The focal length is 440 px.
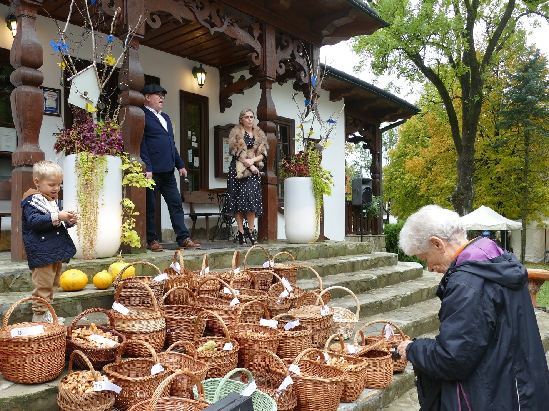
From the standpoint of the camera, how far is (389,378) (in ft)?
11.3

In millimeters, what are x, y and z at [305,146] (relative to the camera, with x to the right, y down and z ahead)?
(517, -973, 7265)

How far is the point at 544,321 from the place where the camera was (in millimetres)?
6380

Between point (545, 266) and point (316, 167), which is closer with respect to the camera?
point (316, 167)

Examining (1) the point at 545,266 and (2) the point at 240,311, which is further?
(1) the point at 545,266

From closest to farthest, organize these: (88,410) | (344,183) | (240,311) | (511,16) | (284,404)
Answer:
(88,410)
(284,404)
(240,311)
(344,183)
(511,16)

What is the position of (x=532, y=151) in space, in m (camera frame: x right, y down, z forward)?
(10.04, -2.10, 17.13)

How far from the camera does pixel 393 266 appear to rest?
7.32 m

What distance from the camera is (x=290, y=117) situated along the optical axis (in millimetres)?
10059

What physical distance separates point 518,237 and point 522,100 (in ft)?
32.7

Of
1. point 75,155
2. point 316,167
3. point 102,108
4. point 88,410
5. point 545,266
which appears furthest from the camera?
point 545,266

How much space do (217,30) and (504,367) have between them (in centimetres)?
522

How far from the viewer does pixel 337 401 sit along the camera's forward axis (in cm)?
283

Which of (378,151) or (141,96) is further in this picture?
(378,151)

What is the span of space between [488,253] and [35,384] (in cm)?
255

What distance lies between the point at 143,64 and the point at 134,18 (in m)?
2.44

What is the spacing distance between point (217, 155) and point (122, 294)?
517 centimetres

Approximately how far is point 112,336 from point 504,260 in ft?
7.89

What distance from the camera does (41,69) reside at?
234 inches

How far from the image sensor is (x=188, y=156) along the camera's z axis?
7.81 meters

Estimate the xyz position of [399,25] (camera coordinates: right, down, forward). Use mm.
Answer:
(3415, -4948, 12094)

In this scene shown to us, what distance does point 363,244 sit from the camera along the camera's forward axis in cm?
764

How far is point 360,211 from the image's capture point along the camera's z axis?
38.2 feet
